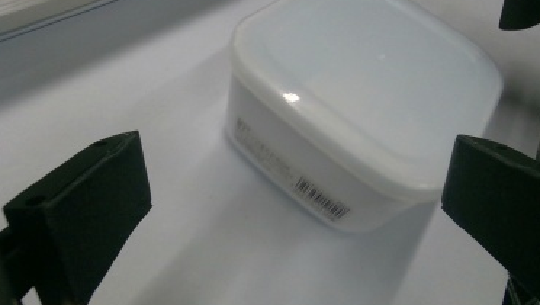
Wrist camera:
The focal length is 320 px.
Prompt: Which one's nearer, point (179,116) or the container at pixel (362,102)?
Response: container at pixel (362,102)

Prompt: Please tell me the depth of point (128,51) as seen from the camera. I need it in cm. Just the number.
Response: 20.1

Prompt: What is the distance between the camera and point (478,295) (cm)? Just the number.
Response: 16.4

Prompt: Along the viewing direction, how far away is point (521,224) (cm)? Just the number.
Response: 6.8

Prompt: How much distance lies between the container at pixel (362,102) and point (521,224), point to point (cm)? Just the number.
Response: 7.4

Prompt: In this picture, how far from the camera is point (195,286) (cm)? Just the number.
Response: 13.6

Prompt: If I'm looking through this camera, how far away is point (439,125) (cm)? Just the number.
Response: 13.3

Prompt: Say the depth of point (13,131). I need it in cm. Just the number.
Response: 15.5

